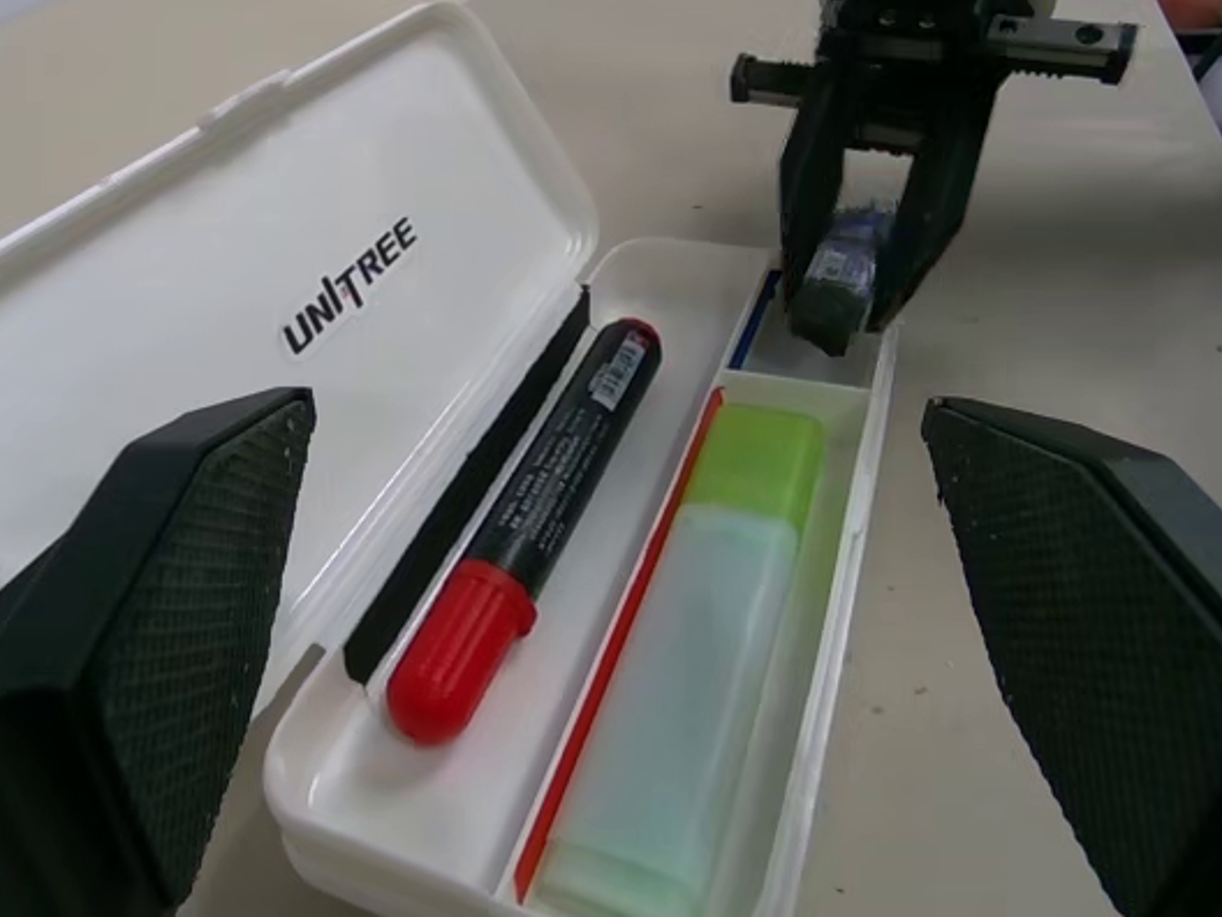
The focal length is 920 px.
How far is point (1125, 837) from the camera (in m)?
0.067
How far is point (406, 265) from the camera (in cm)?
22.2
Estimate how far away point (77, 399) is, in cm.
15.7
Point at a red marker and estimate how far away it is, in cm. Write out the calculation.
Location: (482, 610)
Edge pixels: (490, 508), (559, 550)
Span in the image = sqrt((559 - 490)^2 + (550 - 508)^2) = 81 px
Actual span: about 1.8 cm
Depth = focal length * actual span / span in the image = 920 * 1.8 / 81 = 20.4 cm
